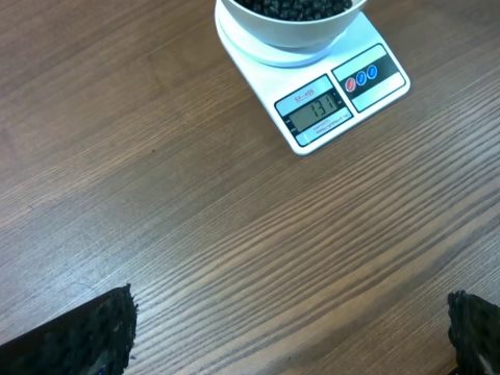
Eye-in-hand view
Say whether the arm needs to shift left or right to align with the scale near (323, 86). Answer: right
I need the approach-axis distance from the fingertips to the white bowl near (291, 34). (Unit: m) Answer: 0.252 meters
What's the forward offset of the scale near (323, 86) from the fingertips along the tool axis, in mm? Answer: 294 millimeters
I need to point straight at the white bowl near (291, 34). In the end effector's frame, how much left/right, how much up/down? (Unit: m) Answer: 0.008 meters left and 0.063 meters up
